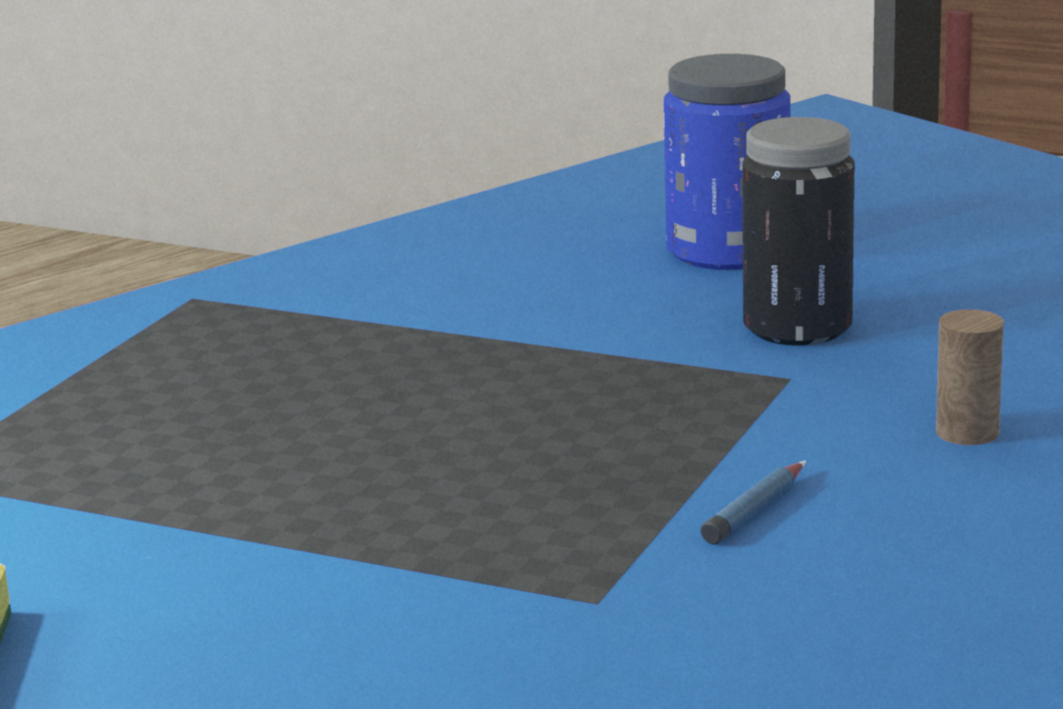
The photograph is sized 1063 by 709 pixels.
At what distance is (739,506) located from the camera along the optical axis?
1.202 metres

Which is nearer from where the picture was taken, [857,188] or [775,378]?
[775,378]

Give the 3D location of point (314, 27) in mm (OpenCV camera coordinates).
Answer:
(-378, -569, 4051)

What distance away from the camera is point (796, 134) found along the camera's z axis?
4.596 ft

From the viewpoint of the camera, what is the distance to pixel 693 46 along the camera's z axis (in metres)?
3.745

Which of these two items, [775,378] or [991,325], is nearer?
[991,325]

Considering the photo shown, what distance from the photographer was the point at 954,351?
1271 mm

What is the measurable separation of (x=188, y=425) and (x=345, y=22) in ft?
8.980

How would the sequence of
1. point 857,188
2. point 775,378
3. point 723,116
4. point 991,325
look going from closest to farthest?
point 991,325
point 775,378
point 723,116
point 857,188

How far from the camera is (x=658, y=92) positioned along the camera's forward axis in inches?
149.67

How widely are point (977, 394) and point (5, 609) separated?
0.531m

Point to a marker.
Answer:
(750, 503)

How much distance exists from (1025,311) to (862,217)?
0.205 metres

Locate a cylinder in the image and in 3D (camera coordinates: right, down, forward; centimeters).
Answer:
(969,377), at (24.0, 1.2, 127.3)

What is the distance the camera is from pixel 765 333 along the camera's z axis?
1.431 metres

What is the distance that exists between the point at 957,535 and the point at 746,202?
30.6cm

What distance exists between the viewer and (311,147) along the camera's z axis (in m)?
4.145

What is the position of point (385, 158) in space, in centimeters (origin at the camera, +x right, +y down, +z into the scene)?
(-25.6, -34.3, 408.4)

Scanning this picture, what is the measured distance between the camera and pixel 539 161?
12.955 ft
